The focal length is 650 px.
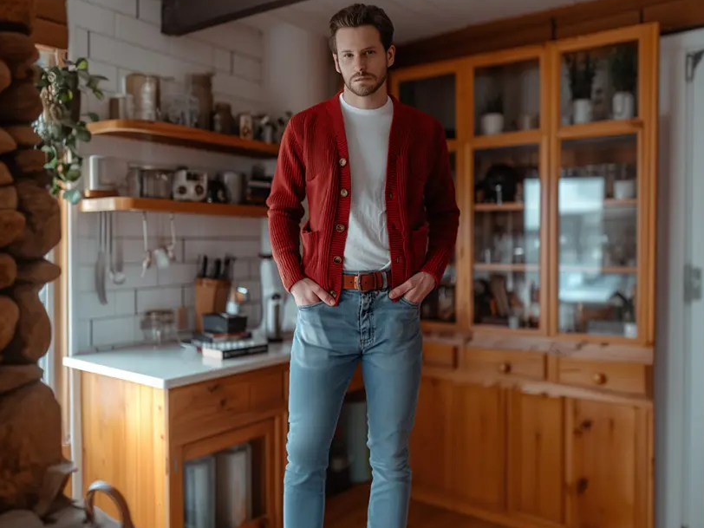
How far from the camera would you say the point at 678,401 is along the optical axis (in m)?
2.48

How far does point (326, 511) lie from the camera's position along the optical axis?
2.79m

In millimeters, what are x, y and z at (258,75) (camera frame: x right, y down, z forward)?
(-439, -886, 3038)

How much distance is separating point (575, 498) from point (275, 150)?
6.05 ft

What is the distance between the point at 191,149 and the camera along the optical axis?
269 cm

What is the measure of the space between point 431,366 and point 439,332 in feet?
0.52

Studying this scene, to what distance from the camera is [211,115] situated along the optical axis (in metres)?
2.58

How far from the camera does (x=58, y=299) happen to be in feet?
7.64

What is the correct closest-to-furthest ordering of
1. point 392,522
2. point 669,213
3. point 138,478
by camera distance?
1. point 392,522
2. point 138,478
3. point 669,213

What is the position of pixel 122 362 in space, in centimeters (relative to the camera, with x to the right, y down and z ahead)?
(-77, 33, 219)

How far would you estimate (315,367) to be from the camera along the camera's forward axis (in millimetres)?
1430

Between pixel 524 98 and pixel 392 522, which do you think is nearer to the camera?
pixel 392 522

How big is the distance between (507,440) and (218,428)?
4.04 feet

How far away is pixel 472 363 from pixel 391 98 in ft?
5.12

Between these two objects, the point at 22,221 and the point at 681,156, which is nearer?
the point at 22,221

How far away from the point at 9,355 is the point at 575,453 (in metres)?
2.01

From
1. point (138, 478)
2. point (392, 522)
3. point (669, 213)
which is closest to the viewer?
point (392, 522)

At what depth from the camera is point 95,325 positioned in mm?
2384

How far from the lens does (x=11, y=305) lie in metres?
1.52

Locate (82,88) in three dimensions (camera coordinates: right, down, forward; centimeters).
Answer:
(-95, -62, 228)

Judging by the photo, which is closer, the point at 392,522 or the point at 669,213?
the point at 392,522

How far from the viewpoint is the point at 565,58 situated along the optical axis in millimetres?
2529

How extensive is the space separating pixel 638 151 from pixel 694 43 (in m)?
0.46
